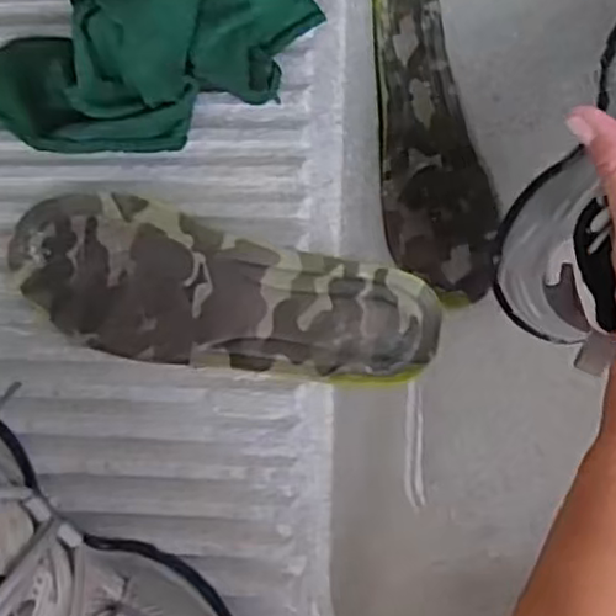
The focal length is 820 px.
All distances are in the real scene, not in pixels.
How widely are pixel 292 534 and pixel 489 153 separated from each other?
27.3 cm

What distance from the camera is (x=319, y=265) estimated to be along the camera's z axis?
1.343 feet

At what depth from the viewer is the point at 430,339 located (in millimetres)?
419

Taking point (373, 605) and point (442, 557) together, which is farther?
point (442, 557)

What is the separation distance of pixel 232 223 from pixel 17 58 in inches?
5.92

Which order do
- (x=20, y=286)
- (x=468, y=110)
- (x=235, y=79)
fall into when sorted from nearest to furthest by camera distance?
(x=235, y=79) → (x=20, y=286) → (x=468, y=110)

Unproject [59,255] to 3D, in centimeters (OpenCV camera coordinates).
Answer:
(-12.8, -2.8, 43.4)

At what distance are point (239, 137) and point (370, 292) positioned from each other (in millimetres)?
105

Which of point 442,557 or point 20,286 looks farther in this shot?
point 442,557

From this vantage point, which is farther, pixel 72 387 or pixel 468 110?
pixel 468 110

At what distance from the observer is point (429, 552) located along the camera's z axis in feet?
1.759

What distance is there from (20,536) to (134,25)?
0.745 ft

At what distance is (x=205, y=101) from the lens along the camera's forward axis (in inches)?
16.58

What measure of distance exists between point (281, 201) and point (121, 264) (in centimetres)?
8.8

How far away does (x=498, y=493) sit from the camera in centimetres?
54.6

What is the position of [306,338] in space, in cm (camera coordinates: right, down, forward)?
(-0.1, 1.4, 40.6)

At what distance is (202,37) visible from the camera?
381 millimetres

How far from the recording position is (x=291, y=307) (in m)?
0.408

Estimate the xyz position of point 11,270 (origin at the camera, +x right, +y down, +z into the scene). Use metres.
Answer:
(-0.153, -0.020, 0.437)

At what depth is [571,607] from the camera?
0.306 metres

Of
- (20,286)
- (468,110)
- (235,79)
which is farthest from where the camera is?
(468,110)

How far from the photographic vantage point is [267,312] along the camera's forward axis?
409 millimetres

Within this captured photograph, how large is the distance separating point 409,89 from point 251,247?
6.59 inches
